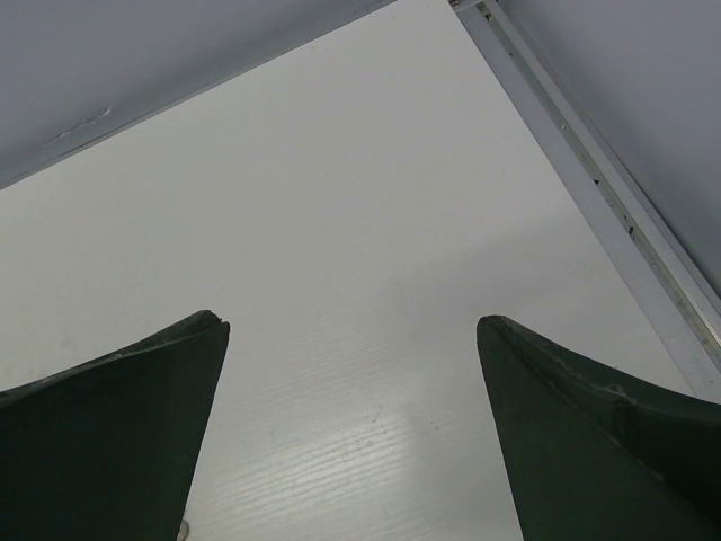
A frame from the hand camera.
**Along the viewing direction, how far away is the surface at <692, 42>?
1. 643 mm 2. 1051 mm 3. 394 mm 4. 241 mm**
4

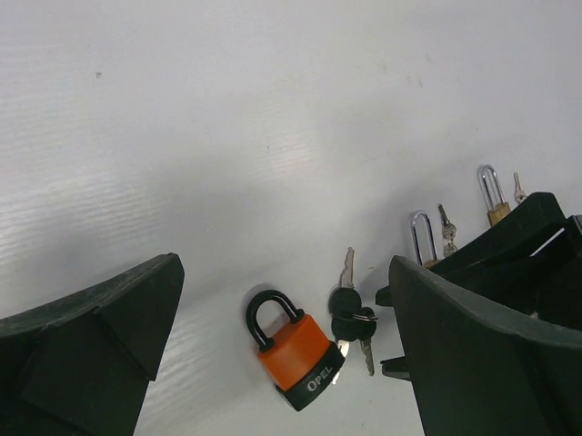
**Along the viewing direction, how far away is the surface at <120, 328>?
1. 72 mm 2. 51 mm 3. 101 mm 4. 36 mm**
3

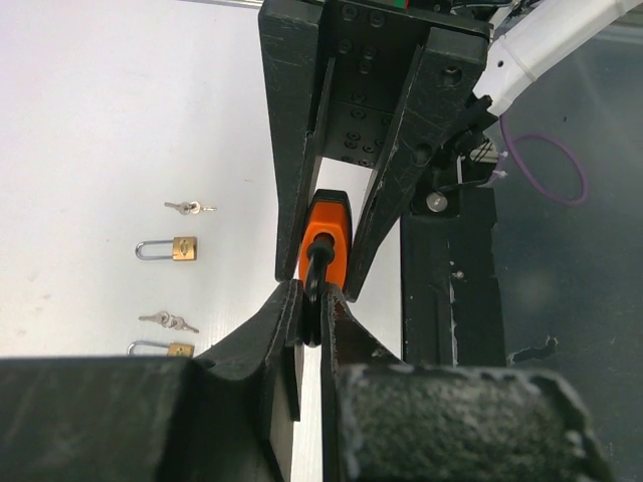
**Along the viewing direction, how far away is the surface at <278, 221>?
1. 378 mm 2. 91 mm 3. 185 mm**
3

